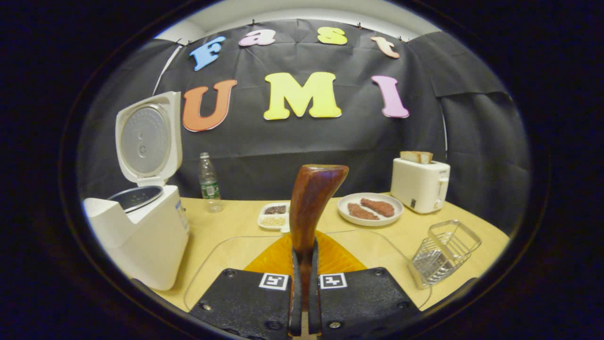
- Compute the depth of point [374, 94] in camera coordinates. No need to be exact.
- About 613 mm.
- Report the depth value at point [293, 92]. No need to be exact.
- About 609 mm.
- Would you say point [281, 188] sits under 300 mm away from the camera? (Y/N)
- N.
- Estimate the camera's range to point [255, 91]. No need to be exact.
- About 588 mm.
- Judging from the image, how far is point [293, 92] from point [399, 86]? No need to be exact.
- About 618 mm.
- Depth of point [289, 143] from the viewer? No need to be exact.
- About 631 mm.
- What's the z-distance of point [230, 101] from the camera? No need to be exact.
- About 577 mm.
